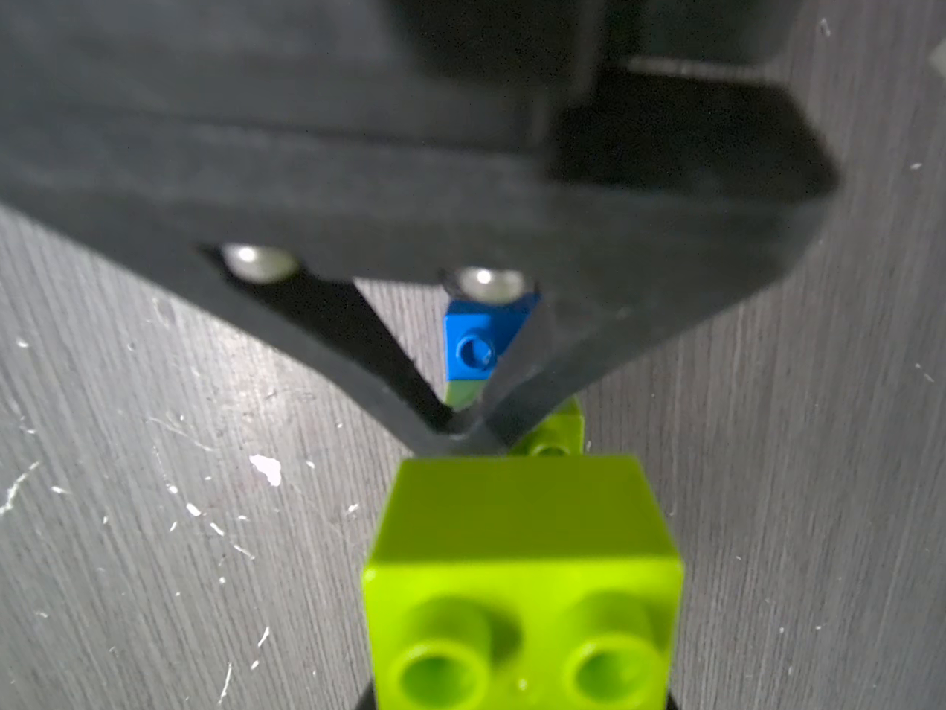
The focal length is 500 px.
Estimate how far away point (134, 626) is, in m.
0.169
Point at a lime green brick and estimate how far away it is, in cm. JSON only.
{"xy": [523, 571], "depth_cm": 5.1}
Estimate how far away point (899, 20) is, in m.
0.117
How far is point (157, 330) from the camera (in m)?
0.136
